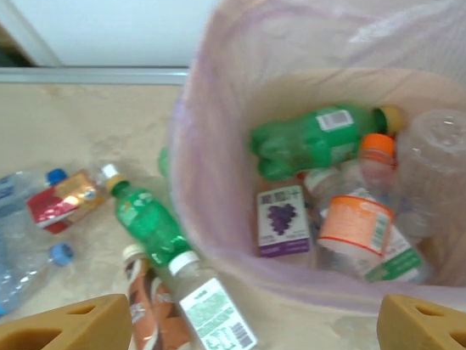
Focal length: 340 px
Input: Moving the binned green bottle located at (322,138) away from the photo's centre by pulling: which side is the puller on, right or left?
Output: right
Input: If we cropped this photo down to only its left half, would the binned green bottle located at (322,138) still be in it?
Output: no
